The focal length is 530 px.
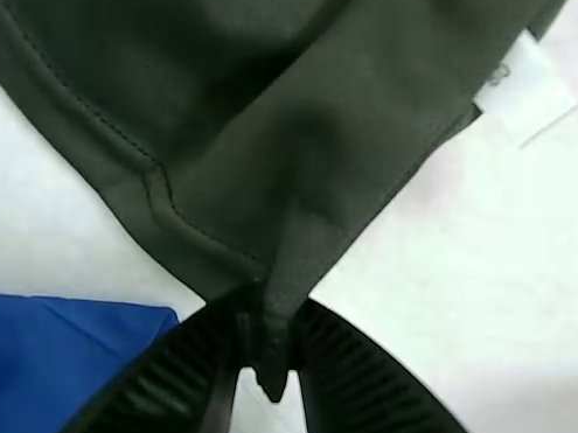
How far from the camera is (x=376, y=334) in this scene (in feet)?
0.565

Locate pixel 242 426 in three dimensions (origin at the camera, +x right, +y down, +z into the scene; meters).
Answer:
(-0.015, 0.067, 0.169)

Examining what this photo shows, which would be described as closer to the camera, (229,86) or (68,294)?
(229,86)

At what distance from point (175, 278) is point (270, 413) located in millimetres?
53

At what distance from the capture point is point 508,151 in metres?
0.148

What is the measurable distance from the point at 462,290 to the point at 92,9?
13.0 centimetres

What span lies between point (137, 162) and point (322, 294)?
69 mm

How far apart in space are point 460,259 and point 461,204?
1.8cm

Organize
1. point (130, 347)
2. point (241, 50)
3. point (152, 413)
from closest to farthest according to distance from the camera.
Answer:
point (152, 413) → point (241, 50) → point (130, 347)

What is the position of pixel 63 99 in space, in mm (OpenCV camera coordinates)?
(-59, -30, 139)

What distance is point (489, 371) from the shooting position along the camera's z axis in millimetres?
177

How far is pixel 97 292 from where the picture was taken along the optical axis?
0.167 m

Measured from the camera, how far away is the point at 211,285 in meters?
0.154

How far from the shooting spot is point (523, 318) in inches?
6.65

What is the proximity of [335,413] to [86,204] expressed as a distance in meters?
0.102

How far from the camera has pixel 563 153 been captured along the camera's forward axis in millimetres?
148

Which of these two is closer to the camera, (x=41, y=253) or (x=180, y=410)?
(x=180, y=410)

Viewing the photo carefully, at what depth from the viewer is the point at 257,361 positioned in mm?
122

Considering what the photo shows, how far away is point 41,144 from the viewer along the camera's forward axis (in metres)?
0.150

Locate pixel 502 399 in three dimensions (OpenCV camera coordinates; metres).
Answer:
(0.074, 0.064, 0.182)

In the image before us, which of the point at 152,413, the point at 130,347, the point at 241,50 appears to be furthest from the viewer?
the point at 130,347

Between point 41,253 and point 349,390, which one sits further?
point 41,253
